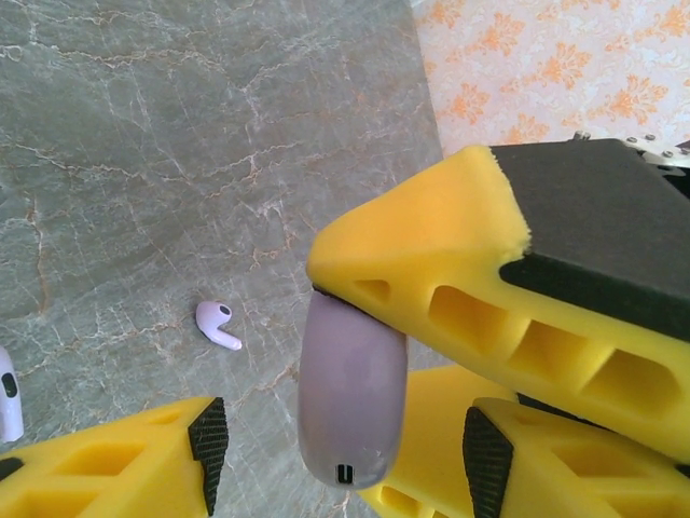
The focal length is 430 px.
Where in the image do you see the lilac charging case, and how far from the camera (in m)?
[350, 378], 0.072 m

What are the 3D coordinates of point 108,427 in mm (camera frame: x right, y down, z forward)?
(-41, 30, 75)

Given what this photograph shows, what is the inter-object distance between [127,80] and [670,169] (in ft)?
0.683

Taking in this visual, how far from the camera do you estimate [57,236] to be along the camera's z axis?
15.8 cm

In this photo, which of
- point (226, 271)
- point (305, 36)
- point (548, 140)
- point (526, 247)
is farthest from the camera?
point (548, 140)

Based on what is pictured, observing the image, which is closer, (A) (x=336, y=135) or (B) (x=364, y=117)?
(A) (x=336, y=135)

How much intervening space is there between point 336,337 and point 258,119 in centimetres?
22.3

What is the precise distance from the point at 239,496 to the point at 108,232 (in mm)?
137

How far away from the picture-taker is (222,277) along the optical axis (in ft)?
0.720

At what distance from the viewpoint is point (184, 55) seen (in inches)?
8.88

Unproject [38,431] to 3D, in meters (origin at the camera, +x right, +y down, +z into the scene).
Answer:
(-0.102, 0.058, 0.142)

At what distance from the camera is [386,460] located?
7.7 cm

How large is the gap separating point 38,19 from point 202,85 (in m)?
0.078

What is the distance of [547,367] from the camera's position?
6.3 centimetres

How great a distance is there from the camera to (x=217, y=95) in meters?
0.240

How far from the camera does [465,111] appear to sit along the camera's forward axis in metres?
0.602

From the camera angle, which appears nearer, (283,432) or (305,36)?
(283,432)

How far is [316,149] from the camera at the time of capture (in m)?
0.313
